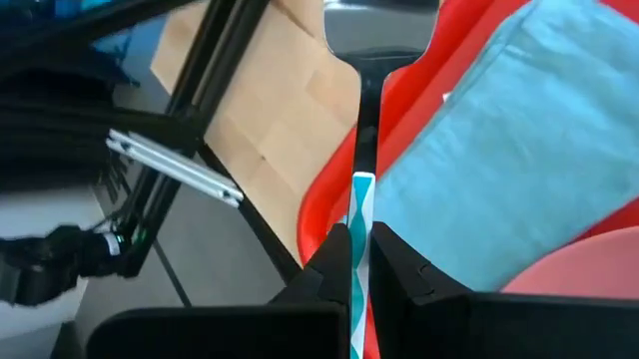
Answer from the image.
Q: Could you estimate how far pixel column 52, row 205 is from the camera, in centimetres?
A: 231.1 centimetres
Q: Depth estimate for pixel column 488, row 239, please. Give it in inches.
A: 8.5 inches
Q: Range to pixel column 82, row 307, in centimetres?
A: 284.2 centimetres
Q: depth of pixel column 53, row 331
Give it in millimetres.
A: 2849 millimetres
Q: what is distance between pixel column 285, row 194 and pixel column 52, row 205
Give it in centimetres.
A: 276.3 centimetres
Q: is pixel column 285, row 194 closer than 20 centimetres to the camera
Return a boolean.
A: false
